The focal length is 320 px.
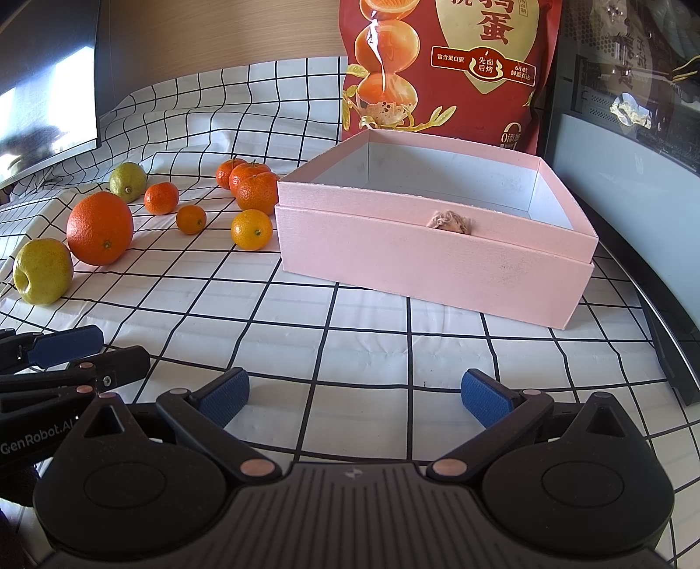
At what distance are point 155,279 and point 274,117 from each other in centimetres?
31.6

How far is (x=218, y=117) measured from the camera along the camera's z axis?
39.9 cm

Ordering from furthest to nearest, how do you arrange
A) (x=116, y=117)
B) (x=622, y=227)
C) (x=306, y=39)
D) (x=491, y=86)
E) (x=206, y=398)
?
(x=116, y=117)
(x=306, y=39)
(x=491, y=86)
(x=622, y=227)
(x=206, y=398)

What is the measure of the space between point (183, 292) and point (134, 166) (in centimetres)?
29.2

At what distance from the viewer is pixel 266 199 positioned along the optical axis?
0.931ft

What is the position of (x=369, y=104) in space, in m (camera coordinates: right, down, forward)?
(0.020, -0.229, 0.346)

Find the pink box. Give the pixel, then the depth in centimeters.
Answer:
(433, 263), 18.6 centimeters

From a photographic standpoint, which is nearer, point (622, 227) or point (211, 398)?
point (211, 398)

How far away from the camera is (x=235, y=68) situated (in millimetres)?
396

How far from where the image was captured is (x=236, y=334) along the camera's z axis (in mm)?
183

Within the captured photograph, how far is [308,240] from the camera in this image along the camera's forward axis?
20.6 centimetres

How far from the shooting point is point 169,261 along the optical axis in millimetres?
247

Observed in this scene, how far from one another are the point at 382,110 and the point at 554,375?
0.328 metres

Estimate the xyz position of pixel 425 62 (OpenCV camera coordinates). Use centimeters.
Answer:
(7.8, -25.3, 28.5)

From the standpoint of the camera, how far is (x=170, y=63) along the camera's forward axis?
0.386 meters

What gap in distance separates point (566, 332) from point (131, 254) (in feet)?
1.197

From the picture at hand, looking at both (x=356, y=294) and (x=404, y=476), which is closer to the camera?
(x=404, y=476)

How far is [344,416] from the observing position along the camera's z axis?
0.469 ft
